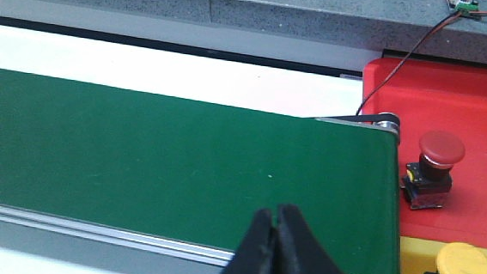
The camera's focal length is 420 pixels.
Q1. The red button seen at (x=443, y=148) lands on which side, right or left, if the image is flipped side-to-side?
A1. left

Q2. To set a cup down as far from the yellow button seen at (x=465, y=270) as possible, which side of the image should it go on, right or left?
A2. left

Q3. To move the red button seen at (x=443, y=148) away from the middle of the image, do I slide it left or right?
A3. right

